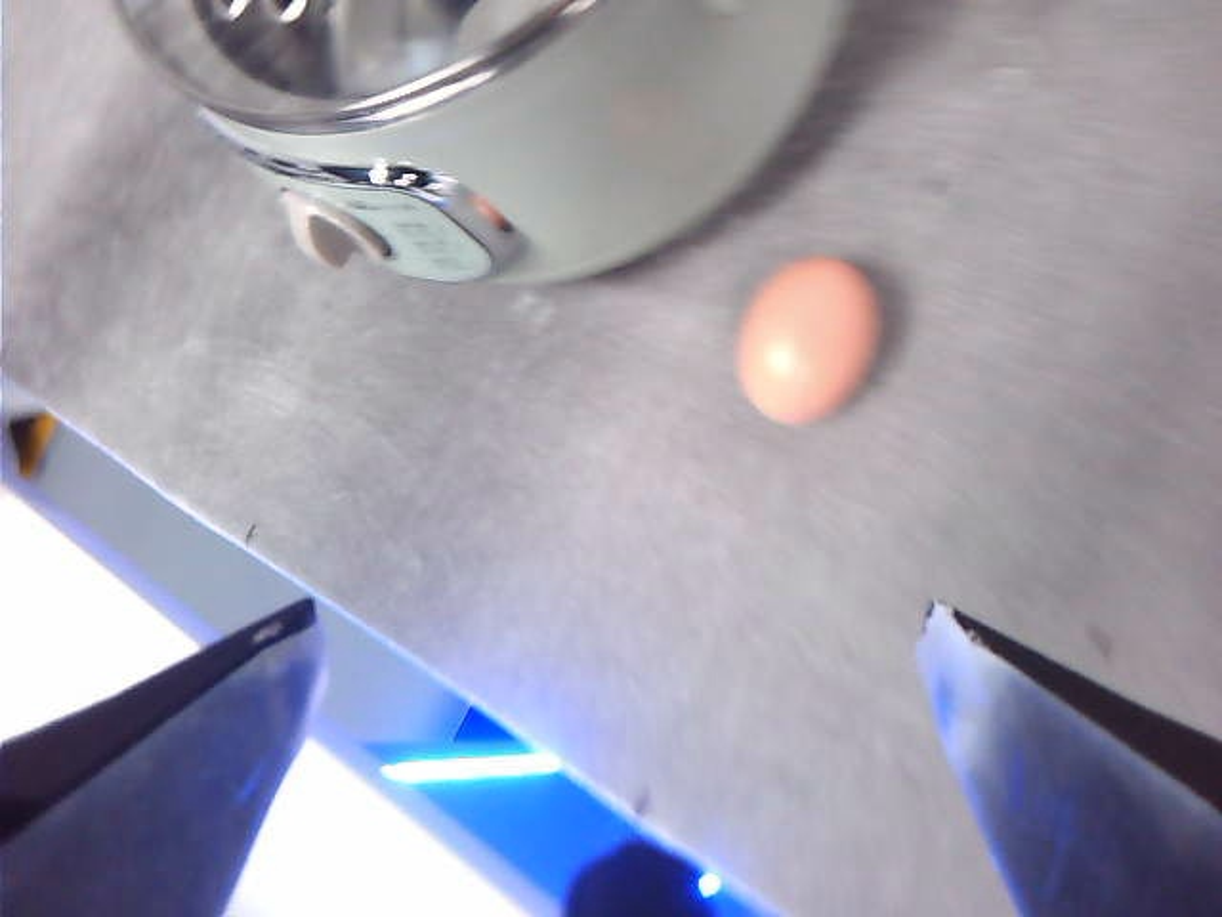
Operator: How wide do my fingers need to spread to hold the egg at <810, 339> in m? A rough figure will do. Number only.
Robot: 0.05
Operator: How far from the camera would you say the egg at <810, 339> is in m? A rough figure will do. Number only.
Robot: 0.29
